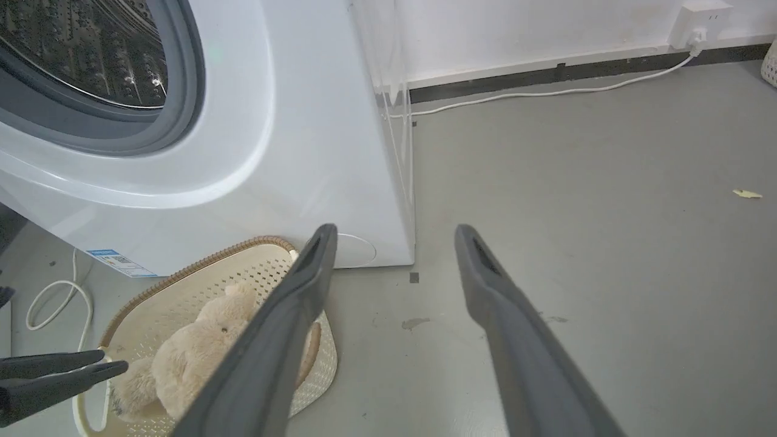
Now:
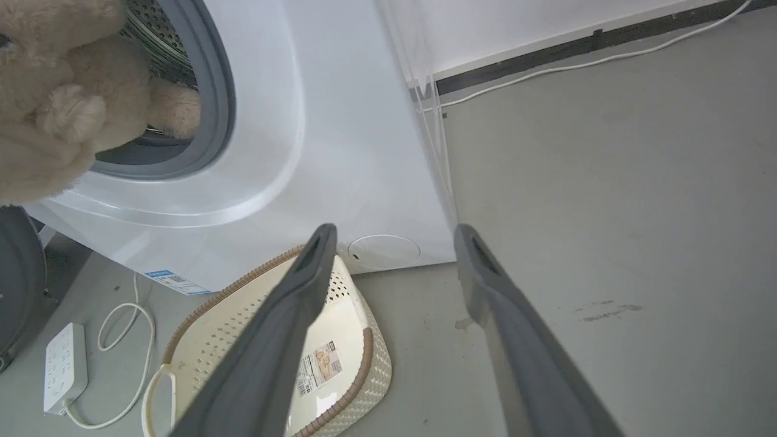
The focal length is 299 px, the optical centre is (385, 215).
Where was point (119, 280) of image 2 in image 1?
[56, 255]
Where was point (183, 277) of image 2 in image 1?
[128, 258]
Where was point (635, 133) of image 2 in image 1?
[581, 163]
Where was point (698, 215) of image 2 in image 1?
[625, 242]
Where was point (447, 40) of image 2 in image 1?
[424, 52]
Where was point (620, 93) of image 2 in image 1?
[573, 124]
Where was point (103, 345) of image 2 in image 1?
[32, 323]
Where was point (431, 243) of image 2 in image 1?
[387, 245]
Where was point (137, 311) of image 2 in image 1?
[74, 289]
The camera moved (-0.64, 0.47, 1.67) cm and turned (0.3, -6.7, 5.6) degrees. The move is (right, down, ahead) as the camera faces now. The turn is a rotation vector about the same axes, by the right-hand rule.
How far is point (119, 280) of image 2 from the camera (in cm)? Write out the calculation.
Match in image 1: (56, 255)
Lens distortion: too large to triangulate
Depth by eye: about 85.1 cm
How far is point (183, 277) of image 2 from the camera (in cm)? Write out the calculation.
Match in image 1: (128, 258)
Lens distortion: small
Corrected for the turn = (128, 258) rotated by (-0.3, 6.7, -5.6) degrees = (188, 277)
Shift in x = 188 - 183 = 5 px, too small to triangulate
Depth by eye: about 57.4 cm
